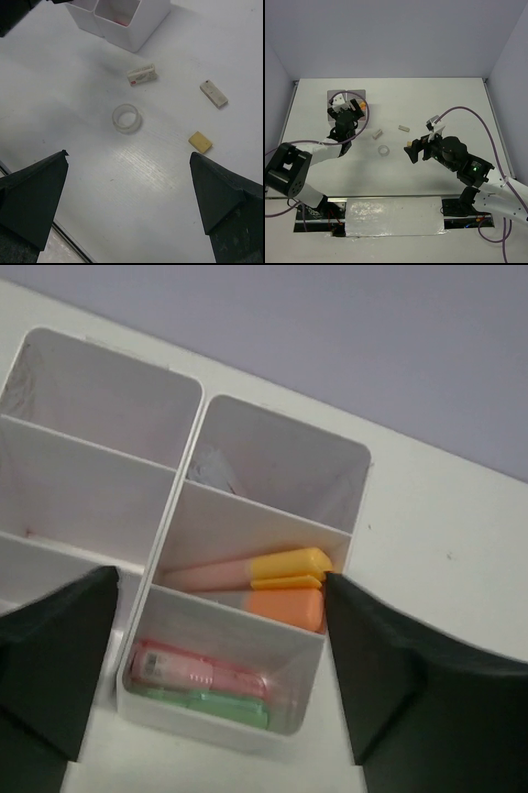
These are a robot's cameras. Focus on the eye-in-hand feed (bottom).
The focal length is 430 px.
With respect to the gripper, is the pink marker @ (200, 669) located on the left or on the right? Left
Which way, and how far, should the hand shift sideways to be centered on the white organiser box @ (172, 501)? 26 millimetres to the left
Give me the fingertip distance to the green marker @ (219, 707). 132 millimetres
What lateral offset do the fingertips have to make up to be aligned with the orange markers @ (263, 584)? 21 millimetres to the right
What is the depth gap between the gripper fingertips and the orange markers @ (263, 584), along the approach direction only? 49 millimetres
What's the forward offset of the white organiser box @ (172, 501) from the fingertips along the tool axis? 65 millimetres
